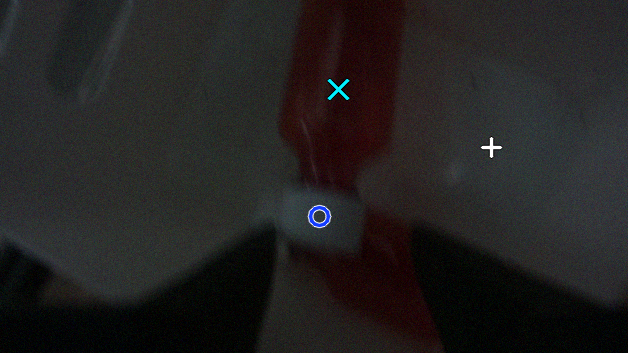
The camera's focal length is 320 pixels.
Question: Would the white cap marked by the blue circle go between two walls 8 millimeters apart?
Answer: nope

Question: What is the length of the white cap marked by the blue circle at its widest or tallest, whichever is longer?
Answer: 29 millimeters

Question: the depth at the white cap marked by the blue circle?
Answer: 105 millimeters

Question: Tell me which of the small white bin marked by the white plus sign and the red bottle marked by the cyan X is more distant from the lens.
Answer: the small white bin

